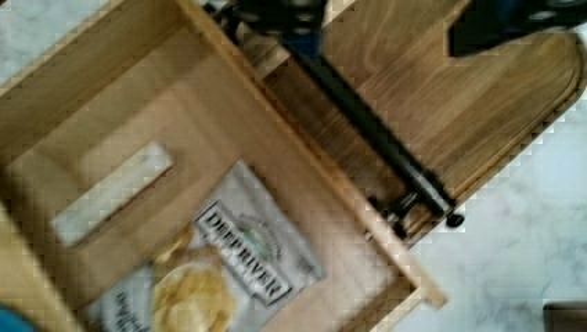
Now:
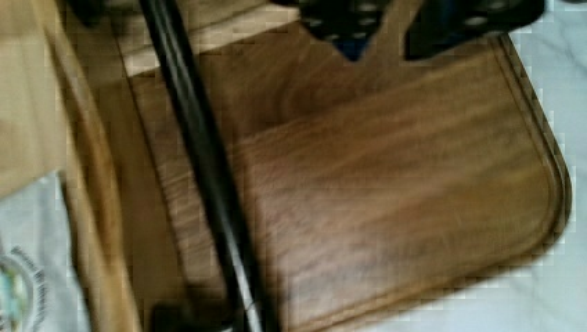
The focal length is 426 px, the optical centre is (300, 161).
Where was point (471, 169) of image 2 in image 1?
[511, 56]
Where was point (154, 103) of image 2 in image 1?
[276, 96]
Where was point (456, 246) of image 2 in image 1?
[523, 110]
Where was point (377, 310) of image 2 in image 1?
[488, 171]
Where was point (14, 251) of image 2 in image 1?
[241, 216]
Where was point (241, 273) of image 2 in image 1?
[405, 161]
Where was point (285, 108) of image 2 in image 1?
[367, 65]
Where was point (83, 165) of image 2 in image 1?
[289, 126]
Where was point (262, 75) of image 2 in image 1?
[341, 49]
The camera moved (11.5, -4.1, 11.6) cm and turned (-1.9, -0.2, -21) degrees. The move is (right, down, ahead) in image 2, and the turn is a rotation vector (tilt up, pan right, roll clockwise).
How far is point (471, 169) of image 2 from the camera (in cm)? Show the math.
Match in image 1: (511, 56)
Lens distortion: small
Corrected for the turn = (511, 56) rotated by (1.9, 0.2, 21) degrees = (540, 125)
Disparity in x = 540 - 471 = 69 px
Pixels from centre = 540 - 300 = 240 px
Depth = (focal length × move right - pixels from centre × move ahead) / disparity = (426 × 11.5 - 240 × 11.6) / 69 = (4899 - 2784) / 69 = 2115 / 69 = 30.7 cm
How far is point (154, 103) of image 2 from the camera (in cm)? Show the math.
Match in image 1: (276, 96)
Lens distortion: small
Corrected for the turn = (276, 96) rotated by (1.9, 0.2, 21) degrees = (305, 78)
Disparity in x = 305 - 154 = 151 px
Pixels from centre = 305 - 300 = 5 px
Depth = (focal length × move right - pixels from centre × move ahead) / disparity = (426 × 11.5 - 5 × 11.6) / 151 = (4899 - 58) / 151 = 4841 / 151 = 32.1 cm
